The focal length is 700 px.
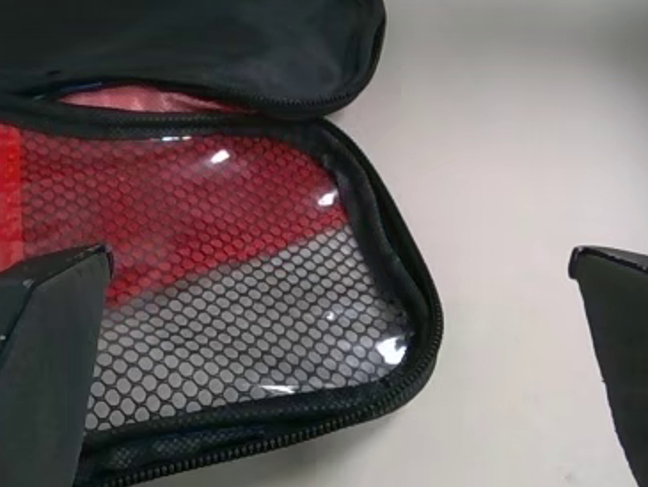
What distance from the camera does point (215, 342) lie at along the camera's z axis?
185mm

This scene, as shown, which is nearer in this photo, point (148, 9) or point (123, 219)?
point (123, 219)

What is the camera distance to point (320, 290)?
0.202 meters

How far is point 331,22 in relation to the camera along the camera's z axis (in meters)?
0.269

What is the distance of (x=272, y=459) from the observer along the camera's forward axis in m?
0.174

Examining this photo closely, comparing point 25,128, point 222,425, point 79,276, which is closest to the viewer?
point 79,276

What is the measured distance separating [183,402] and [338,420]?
3.8 cm

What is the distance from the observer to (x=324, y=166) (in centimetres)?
23.0

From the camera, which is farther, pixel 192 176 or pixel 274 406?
pixel 192 176

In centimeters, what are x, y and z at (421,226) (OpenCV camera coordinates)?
(3.0, -0.6, 22.2)

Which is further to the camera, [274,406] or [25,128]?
[25,128]

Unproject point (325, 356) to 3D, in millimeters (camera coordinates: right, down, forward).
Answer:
(0, 30, 186)

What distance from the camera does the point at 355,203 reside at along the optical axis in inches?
8.71

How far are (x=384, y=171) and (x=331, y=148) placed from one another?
0.019 meters

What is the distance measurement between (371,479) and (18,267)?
0.117m

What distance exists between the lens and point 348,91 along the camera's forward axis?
238 mm

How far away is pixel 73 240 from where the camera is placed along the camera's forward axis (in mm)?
199

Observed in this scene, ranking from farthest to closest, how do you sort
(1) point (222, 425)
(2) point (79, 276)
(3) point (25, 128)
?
(3) point (25, 128)
(1) point (222, 425)
(2) point (79, 276)

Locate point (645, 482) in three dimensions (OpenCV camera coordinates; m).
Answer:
(0.039, 0.029, 0.087)

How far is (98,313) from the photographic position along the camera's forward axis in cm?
9.9

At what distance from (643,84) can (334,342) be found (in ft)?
0.553

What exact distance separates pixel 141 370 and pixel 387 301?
0.234ft

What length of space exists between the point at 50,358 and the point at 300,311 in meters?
0.122
